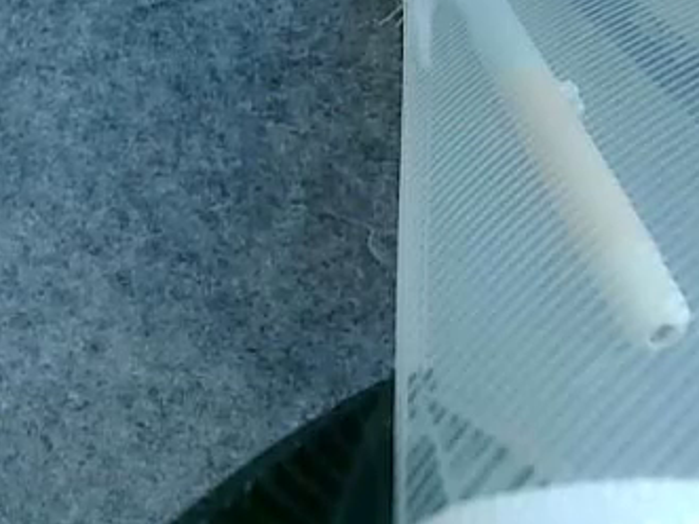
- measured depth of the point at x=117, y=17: 251 mm
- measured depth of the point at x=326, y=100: 247 mm
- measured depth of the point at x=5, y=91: 257 mm
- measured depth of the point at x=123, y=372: 262 mm
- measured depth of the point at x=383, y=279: 251 mm
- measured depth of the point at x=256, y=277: 255 mm
